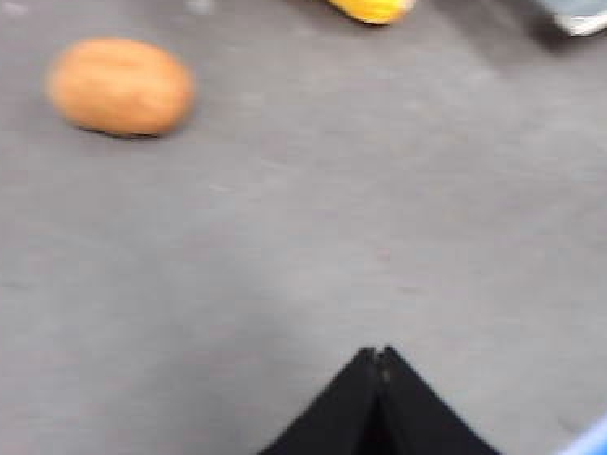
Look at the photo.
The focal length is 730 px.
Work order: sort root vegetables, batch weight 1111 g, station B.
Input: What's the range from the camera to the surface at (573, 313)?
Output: 40.1cm
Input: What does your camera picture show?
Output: It shows a blurry view of a grey surface with a few objects near its edges and a dark pointed shape at the bottom.
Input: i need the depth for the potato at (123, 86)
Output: 47.5cm
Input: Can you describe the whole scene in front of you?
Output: I see a mostly bare grey surface, with a brownish-orange, potato-like object towards the upper left. Part of something yellow and part of a greyish, shiny-looking object are cut off at the top edge. A dark pointed shape, likely part of my gripper, comes in from the bottom, and something blue shows in the lower right corner.
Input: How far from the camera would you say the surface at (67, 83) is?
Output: 49.0cm
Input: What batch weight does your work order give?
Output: 1111 g
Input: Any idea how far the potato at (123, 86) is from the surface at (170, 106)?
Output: 3.1cm
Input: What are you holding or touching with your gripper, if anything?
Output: Nothing that I can see.
